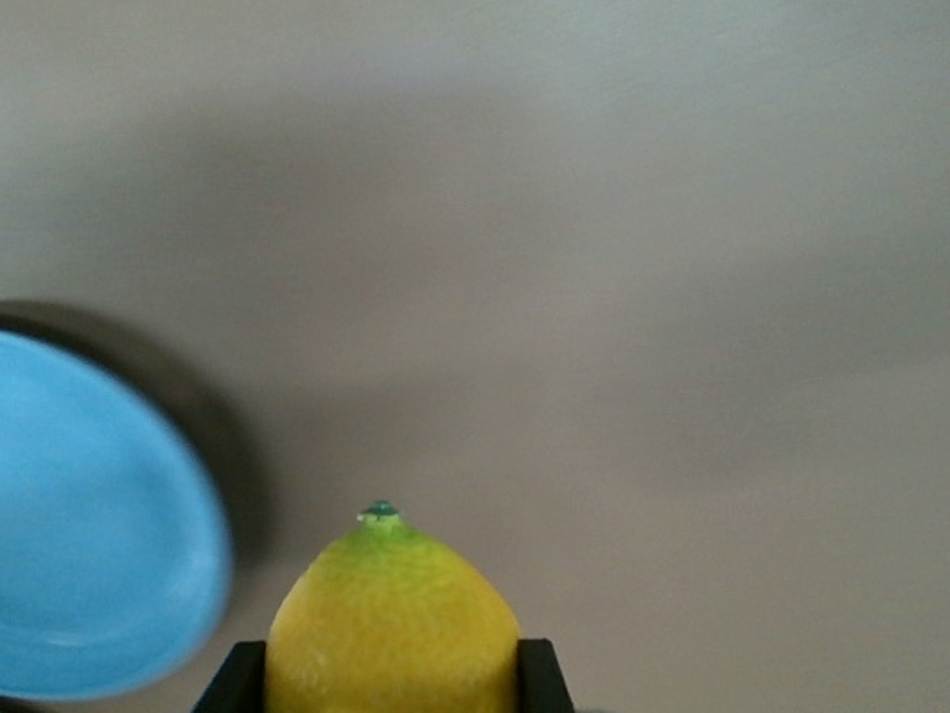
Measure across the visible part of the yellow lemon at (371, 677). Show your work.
True size ≈ 5.2 cm
Endpoints: (264, 677), (516, 677)
Size in pixels = 516 − 264 = 252 px
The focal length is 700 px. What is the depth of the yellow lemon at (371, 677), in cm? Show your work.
Depth = focal length × true size ÷ size in pixels = 700 × 5.2 ÷ 252 = 14.4 cm
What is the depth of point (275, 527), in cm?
33.7
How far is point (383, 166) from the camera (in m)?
0.267
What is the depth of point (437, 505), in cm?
32.9
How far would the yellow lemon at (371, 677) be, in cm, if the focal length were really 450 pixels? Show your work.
Depth = focal length × true size ÷ size in pixels = 450 × 5.2 ÷ 252 = 9.3 cm
